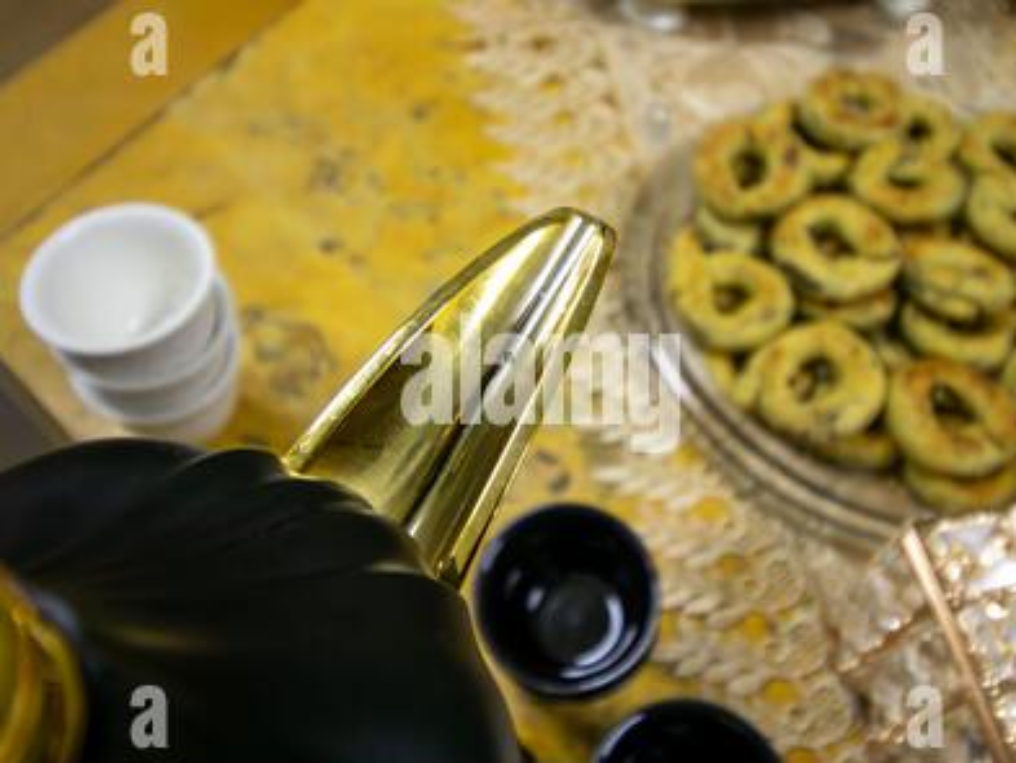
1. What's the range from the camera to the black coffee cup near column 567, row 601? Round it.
Its depth is about 53 centimeters.
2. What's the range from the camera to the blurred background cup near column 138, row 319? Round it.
Its depth is about 56 centimeters.
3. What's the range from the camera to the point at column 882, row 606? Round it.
Its depth is about 52 centimeters.
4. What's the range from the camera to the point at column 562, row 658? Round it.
Its depth is about 52 centimeters.
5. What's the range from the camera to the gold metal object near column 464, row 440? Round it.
Its depth is about 32 centimeters.
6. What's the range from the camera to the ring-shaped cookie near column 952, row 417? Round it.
Its depth is about 60 centimeters.
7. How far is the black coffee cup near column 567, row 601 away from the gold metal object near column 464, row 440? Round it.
That's roughly 22 centimeters.
